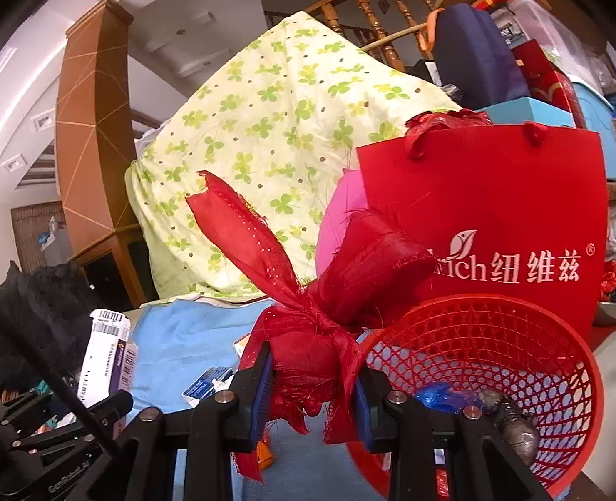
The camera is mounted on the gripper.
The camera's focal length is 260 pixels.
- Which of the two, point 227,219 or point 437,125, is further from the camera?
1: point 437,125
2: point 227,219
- 1
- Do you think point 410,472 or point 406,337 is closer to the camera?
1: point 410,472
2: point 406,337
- 1
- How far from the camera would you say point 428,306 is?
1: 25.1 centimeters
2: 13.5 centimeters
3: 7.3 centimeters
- 1
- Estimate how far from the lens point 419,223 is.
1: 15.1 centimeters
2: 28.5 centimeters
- 2
